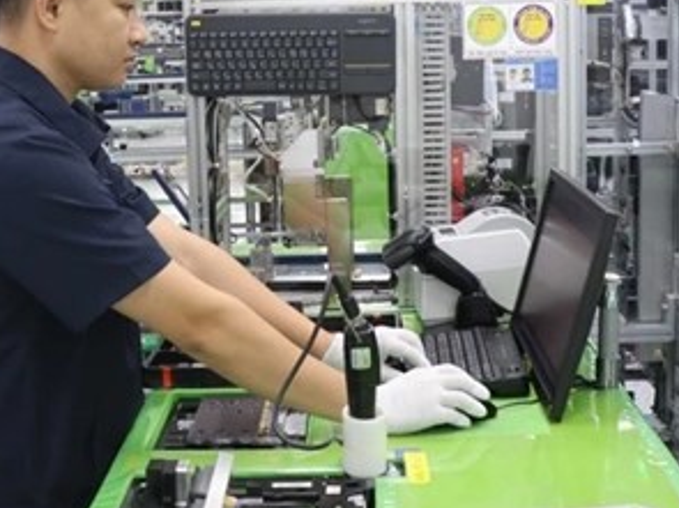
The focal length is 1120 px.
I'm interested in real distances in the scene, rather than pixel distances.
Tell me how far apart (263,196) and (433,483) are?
5.98ft

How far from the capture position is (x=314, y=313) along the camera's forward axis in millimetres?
2720

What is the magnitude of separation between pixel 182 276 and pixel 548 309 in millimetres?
802

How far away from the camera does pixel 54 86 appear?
174cm

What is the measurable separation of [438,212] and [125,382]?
1346 millimetres

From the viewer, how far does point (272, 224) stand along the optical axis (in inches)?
133

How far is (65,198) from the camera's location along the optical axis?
1530 millimetres

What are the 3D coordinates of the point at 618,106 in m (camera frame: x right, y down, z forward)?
(1.18, -0.63, 4.78)

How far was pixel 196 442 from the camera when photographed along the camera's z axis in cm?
191

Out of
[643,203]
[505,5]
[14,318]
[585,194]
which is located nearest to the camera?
[14,318]

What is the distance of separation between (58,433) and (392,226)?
1.59 metres

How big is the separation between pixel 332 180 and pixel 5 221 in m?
1.48

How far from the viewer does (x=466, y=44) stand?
2.89 metres

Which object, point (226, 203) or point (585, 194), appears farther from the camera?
point (226, 203)

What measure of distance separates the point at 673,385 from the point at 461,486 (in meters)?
2.80

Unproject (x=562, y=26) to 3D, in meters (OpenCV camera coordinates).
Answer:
(0.57, -0.59, 2.89)

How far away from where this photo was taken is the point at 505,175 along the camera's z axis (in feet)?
15.5

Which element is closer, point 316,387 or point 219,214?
point 316,387

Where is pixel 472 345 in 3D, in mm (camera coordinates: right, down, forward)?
(270, 186, 2315)

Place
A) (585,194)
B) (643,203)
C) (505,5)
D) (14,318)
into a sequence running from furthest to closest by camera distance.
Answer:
(643,203) → (505,5) → (585,194) → (14,318)

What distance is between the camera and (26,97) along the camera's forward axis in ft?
5.54

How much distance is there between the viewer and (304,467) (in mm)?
1806

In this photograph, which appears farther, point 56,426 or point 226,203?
point 226,203
